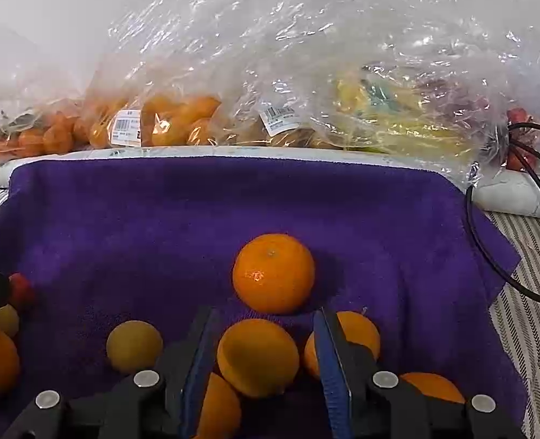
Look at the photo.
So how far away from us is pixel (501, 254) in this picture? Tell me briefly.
Its depth is about 16.5 cm.
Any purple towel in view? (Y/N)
Y
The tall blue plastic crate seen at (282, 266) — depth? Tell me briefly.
This photo doesn't show any tall blue plastic crate.
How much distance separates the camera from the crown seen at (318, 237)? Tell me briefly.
I can't tell, because I don't see any crown.
